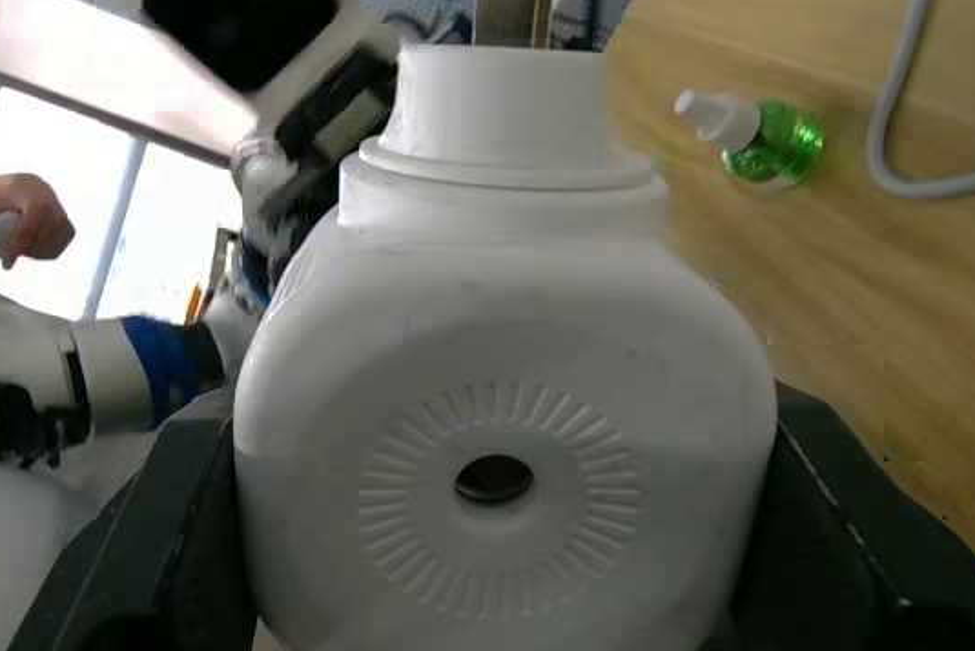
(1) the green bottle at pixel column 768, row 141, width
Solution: 3.7 cm.
